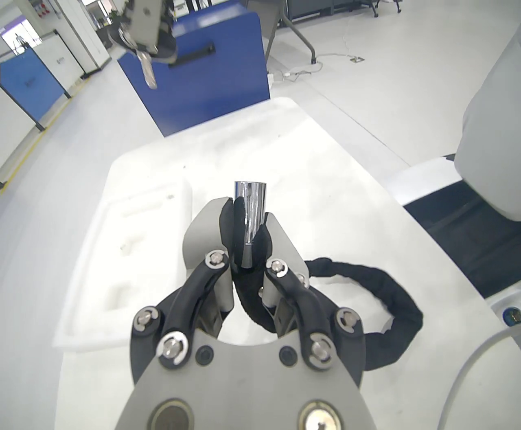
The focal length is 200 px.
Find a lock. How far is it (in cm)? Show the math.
Position in the image: (250, 194)
Endpoints: (250, 181), (250, 267)
Size in pixels = 267 - 181 = 86 px
True size ≈ 5.2 cm
Depth = focal length * true size / size in pixels = 200 * 5.2 / 86 = 12.1 cm
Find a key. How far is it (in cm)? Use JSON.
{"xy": [147, 74], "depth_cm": 16.5}
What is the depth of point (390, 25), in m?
2.41
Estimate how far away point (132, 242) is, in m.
0.35
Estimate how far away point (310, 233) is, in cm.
31.5
